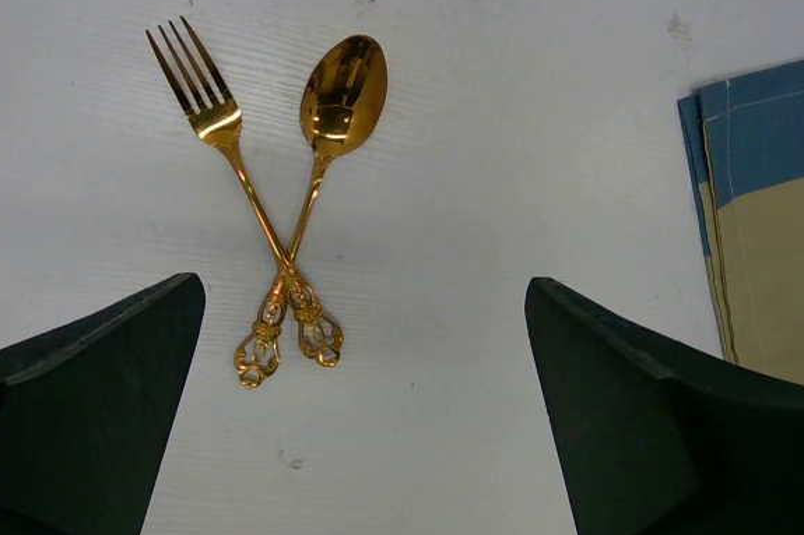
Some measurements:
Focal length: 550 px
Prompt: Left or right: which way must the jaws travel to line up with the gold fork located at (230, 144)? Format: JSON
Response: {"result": "left"}

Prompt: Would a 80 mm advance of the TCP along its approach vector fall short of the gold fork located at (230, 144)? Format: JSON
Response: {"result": true}

